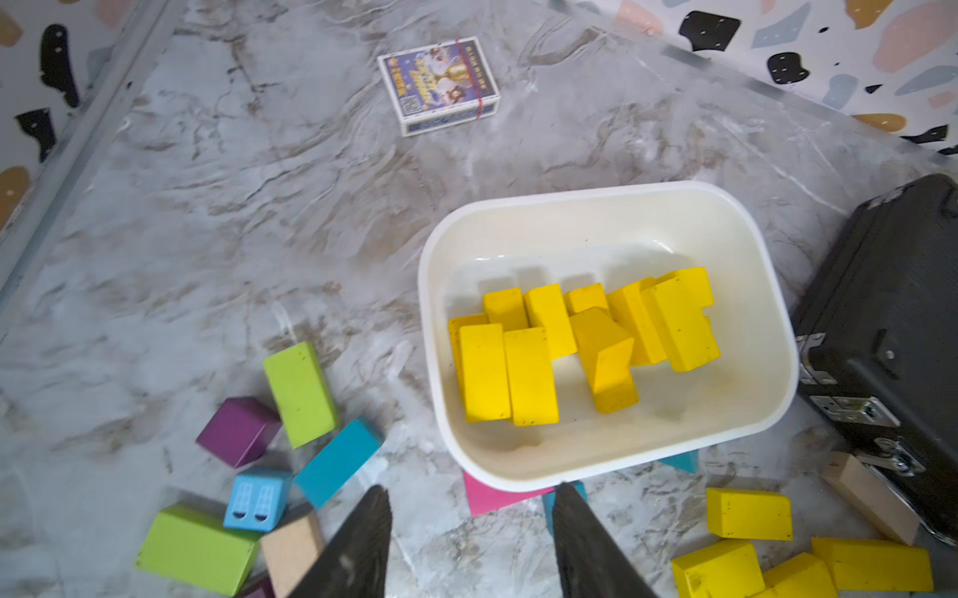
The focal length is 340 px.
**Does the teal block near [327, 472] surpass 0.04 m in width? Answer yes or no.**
no

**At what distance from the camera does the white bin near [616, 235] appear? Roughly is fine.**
~0.28 m

